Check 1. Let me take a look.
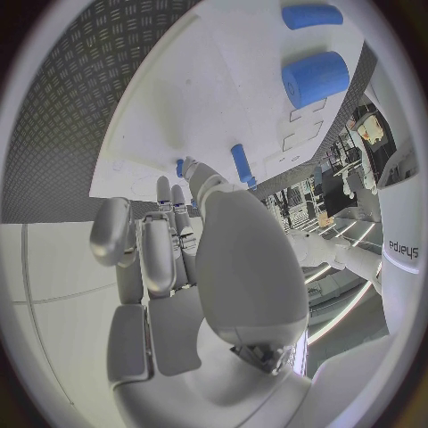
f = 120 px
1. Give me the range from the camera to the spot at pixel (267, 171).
27.7 centimetres.
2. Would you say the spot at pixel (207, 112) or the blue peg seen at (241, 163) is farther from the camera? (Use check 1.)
The blue peg seen at (241, 163).
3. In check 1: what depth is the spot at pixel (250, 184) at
27.4 centimetres.
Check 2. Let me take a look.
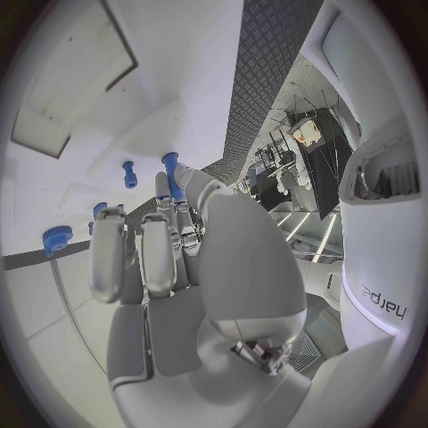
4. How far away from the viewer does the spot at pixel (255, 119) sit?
15.9 centimetres.
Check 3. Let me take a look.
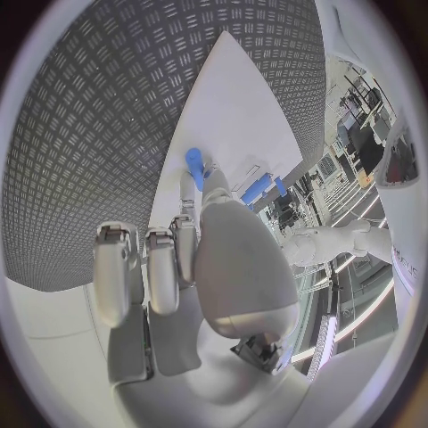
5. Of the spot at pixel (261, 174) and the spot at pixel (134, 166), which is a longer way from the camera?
The spot at pixel (261, 174).
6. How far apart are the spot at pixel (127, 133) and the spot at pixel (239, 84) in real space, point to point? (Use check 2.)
11.0 centimetres.
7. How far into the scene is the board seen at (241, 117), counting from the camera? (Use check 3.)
9.6 centimetres.
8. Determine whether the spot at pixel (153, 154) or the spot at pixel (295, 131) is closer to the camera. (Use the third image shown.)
The spot at pixel (153, 154).
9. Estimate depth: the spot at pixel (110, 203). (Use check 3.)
10.3 centimetres.
